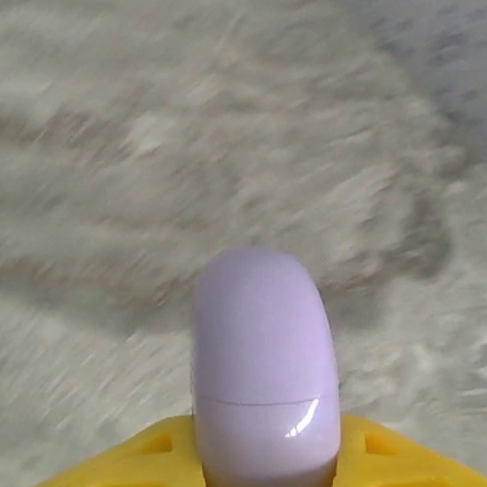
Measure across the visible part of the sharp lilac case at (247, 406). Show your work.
Physical size: about 1.9 cm
Opposite edges: (195, 409), (339, 401)
Apparent size = sqrt((339 - 195)^2 + (409 - 401)^2) = 144 px
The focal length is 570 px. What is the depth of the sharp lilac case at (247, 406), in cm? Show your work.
Distance from the camera = focal length * physical size / apparent size = 570 * 1.9 / 144 = 7.5 cm
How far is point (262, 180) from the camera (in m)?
0.403
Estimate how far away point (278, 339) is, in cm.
7.6
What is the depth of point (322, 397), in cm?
7.5
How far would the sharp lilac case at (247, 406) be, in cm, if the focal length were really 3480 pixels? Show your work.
Distance from the camera = focal length * physical size / apparent size = 3480 * 1.9 / 144 = 45.9 cm
